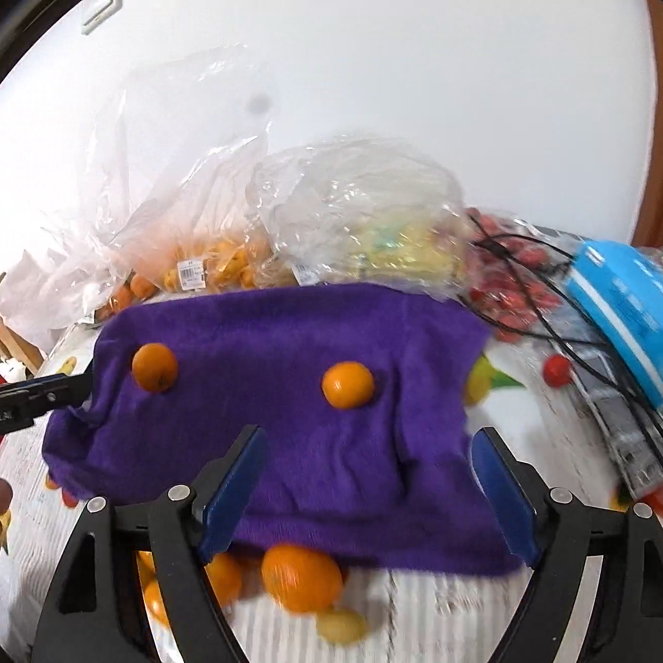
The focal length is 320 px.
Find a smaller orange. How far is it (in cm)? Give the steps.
Position in the image: (348, 384)
Edges: (322, 390), (374, 380)
Apparent span = sqrt((374 - 322)^2 + (390 - 380)^2) = 53 px
Real span ≈ 3.5 cm
Depth = focal length * real span / apparent span = 320 * 3.5 / 53 = 21.1 cm
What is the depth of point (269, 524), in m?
0.130
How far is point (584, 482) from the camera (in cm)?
15.5
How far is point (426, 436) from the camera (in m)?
0.156
